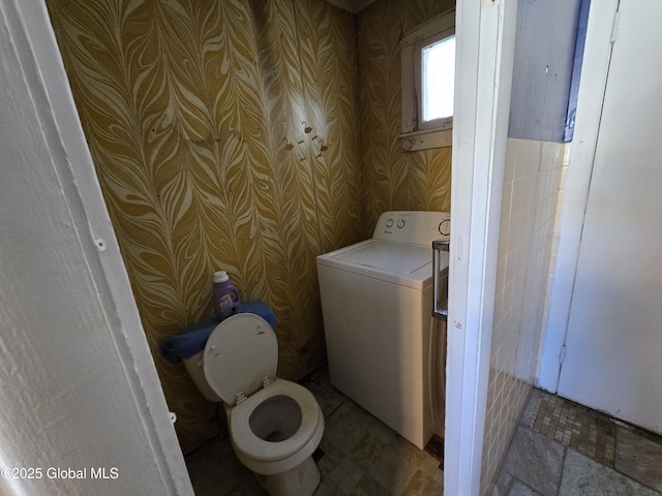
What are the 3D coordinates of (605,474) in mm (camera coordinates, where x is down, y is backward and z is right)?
(980, -1175, 1185)

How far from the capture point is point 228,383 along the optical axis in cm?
127

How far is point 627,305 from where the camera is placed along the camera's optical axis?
50.0 inches

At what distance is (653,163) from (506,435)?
1.33 meters

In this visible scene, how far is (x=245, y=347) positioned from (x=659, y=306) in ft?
6.14

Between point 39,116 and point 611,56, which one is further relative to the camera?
point 611,56

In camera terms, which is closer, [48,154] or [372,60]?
[48,154]

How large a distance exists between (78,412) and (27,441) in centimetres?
4

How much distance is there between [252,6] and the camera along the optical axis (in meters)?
1.34

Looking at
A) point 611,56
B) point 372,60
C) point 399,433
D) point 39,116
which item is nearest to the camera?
point 39,116

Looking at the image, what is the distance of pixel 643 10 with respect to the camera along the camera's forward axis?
1.04 metres

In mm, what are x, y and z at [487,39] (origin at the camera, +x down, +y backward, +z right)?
(-434, -567, 326)

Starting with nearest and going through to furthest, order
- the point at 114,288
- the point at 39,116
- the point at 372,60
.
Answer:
1. the point at 39,116
2. the point at 114,288
3. the point at 372,60

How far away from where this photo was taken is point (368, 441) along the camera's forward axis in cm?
144

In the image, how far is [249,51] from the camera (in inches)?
53.7

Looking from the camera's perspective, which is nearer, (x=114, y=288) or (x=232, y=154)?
(x=114, y=288)

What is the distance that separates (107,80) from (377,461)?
6.61 ft

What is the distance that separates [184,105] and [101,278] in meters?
1.20

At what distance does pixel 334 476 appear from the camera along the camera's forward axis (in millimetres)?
1289

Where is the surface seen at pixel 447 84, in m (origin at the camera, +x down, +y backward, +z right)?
(-0.90, -1.49, 0.64)

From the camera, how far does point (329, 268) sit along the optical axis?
149cm

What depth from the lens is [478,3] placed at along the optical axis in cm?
57

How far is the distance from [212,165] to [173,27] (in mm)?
562
